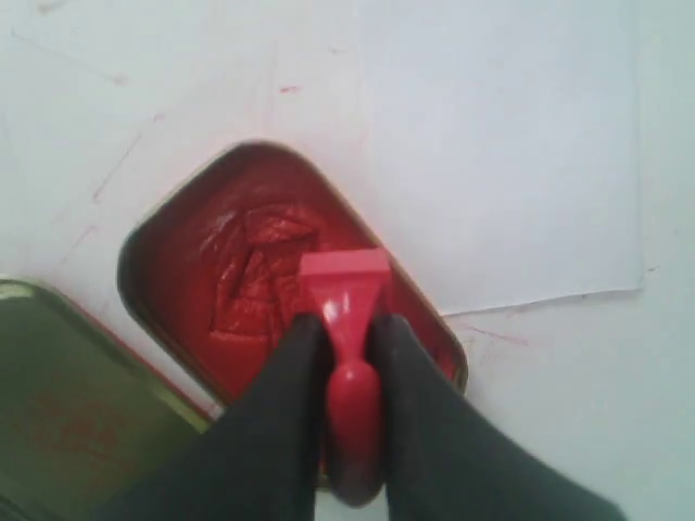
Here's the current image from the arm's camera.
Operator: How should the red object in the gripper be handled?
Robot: Hold it firmly and upright, and keep its end from smearing red on the table.
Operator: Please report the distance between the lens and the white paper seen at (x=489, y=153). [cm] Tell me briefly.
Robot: 22.1 cm.
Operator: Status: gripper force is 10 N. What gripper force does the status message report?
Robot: 10 N
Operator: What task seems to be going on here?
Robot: The gripper seems to be inking a red stamp in the tin, perhaps to stamp the white paper.
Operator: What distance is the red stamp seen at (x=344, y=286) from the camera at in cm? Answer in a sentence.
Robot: I'd say 11.4 cm.
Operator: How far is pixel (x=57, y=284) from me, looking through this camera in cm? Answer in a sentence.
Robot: It's about 20.9 cm away.
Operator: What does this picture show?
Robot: Dark gripper fingers hold a red, stamp-like object over an open tin with a red inside, next to a gold-green lid or tray and a sheet of white paper on a white surface.
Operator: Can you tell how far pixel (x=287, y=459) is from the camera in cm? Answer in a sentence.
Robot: I'd estimate 7.1 cm.
